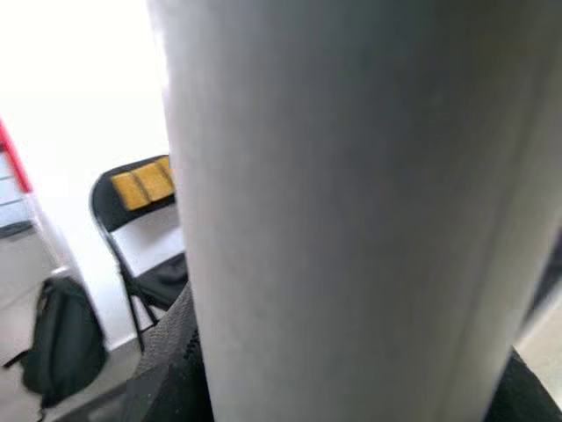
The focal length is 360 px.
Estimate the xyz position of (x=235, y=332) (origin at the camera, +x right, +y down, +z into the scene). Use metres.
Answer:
(-0.008, 0.020, 0.057)

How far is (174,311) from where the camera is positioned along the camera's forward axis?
0.077 meters

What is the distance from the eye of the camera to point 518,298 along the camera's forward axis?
55 millimetres

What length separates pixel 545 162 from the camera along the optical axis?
44 mm

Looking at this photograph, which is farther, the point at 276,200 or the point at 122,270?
the point at 122,270

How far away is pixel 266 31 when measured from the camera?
3.9 centimetres

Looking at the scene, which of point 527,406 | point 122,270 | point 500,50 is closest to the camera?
point 500,50

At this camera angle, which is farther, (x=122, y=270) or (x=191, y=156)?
(x=122, y=270)

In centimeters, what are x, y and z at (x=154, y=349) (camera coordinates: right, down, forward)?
(-2.6, 2.8, 7.0)

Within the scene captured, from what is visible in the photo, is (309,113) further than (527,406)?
No

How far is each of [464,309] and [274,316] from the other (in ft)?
0.089

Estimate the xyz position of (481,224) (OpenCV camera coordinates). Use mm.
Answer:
(25, 2, 45)

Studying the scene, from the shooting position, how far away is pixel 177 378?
2.56 inches

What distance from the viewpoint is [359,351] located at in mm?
52

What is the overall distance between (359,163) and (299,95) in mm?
11

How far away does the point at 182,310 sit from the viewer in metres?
0.077

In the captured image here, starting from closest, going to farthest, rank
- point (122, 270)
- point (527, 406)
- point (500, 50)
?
point (500, 50) → point (527, 406) → point (122, 270)

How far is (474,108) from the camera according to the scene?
0.040 metres

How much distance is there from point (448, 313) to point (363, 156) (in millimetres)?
27

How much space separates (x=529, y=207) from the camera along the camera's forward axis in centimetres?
4.6

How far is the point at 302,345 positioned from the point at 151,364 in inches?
1.29

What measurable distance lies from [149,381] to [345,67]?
6.2 cm
